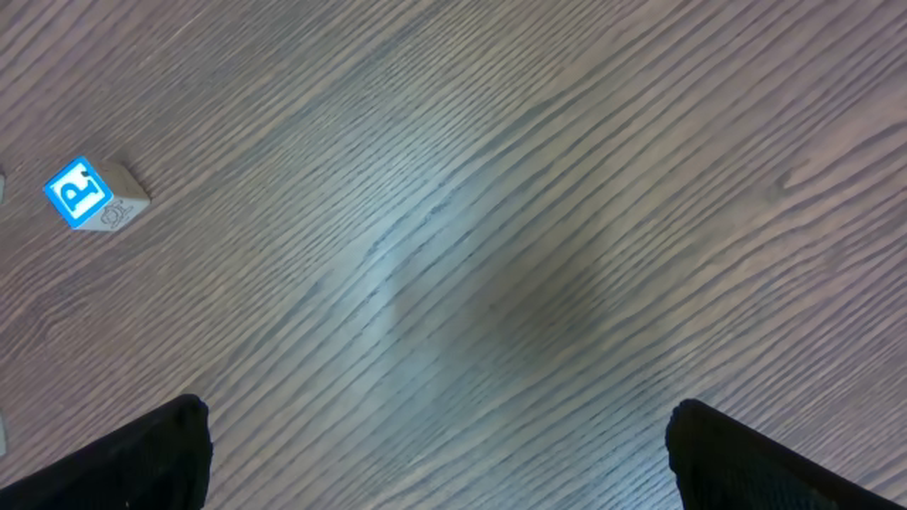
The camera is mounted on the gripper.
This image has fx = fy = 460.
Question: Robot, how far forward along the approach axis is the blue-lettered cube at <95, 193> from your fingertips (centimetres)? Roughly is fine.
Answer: approximately 17 centimetres

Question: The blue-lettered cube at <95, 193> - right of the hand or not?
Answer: no

